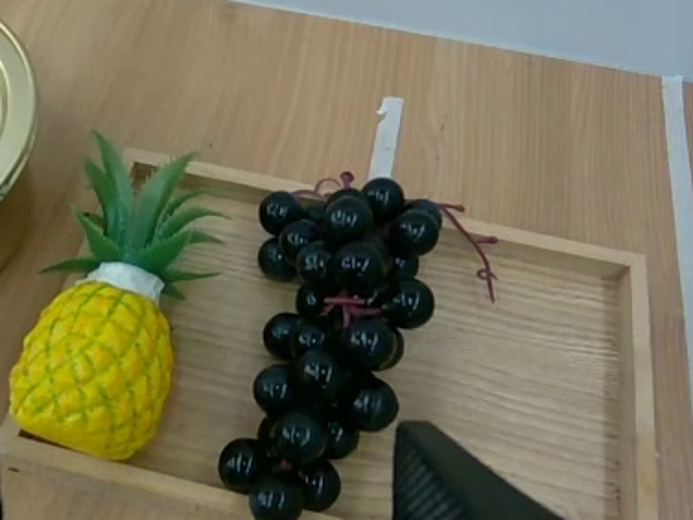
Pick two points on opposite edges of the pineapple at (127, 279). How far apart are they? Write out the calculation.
Actual size ≈ 12.6 cm
Opposite edges: (69, 447), (168, 163)
Apparent size = √((168 − 69)² + (447 − 163)²) = 301 px
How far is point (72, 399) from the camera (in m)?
0.25
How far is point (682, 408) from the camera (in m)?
0.32
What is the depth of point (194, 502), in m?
0.28
